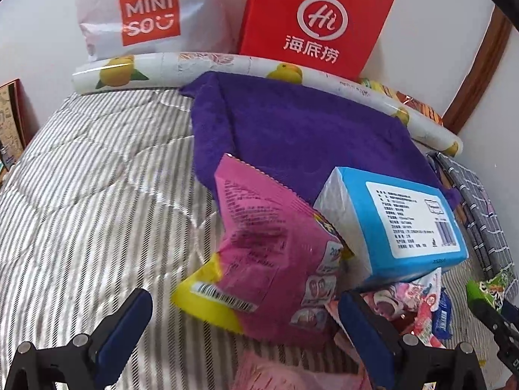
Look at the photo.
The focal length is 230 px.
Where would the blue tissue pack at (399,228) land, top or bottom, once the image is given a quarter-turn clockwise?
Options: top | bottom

bottom

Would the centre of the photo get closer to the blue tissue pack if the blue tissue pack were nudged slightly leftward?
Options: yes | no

yes

